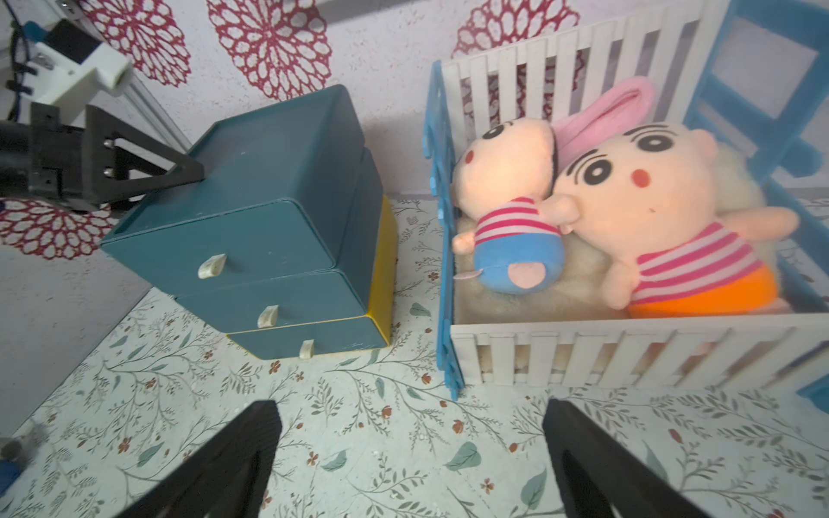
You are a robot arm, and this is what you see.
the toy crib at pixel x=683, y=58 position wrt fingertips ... 11.6 inches right, 4.9 inches up, 12.2 inches forward
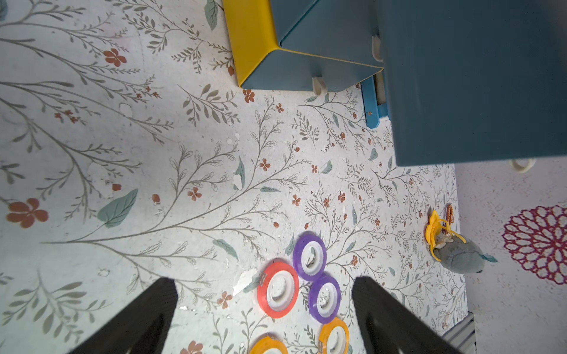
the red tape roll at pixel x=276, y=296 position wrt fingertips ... 0.3 inches right, 5.1 inches down, 3.2 inches forward
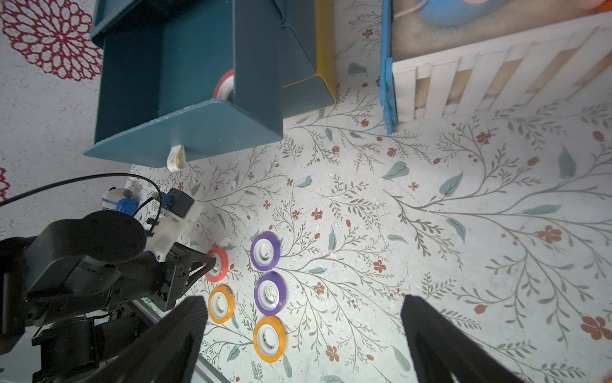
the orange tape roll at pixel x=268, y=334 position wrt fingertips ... 2.1 inches left, 9.6 inches down, 5.3 inches forward
